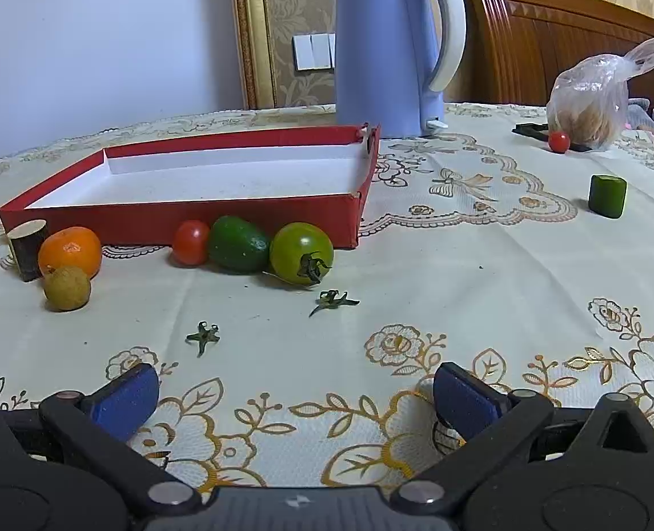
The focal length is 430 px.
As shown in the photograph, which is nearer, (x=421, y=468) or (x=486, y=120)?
(x=421, y=468)

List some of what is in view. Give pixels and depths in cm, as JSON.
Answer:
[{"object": "plastic bag", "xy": [590, 99], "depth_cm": 41.3}, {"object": "green tomato", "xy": [300, 253], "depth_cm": 21.7}, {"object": "blue kettle", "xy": [396, 51], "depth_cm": 46.0}, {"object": "brown longan", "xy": [66, 289], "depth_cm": 20.9}, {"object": "red cherry tomato", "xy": [191, 242], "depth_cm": 25.0}, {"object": "dark green fruit", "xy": [239, 245], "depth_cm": 23.6}]

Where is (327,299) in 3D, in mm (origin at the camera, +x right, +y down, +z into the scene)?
(0, 17, 214)

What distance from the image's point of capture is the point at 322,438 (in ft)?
0.471

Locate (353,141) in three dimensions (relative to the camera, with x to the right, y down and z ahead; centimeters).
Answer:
(2.7, -12.2, 41.0)

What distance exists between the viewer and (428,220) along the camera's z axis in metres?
0.290

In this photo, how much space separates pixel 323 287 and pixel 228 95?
96.8 centimetres

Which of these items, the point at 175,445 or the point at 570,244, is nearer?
the point at 175,445

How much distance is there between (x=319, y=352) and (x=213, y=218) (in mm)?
120

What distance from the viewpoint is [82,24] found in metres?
0.843

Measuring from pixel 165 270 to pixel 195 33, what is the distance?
943mm

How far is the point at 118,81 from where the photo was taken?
0.944 m

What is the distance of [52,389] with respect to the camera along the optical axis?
0.162m

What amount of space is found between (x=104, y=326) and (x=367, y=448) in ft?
0.492

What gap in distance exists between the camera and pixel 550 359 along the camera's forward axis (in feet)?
0.542

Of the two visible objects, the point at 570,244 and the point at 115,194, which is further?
the point at 115,194

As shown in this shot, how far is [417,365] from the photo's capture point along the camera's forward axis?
0.561ft

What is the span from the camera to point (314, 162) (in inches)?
16.33
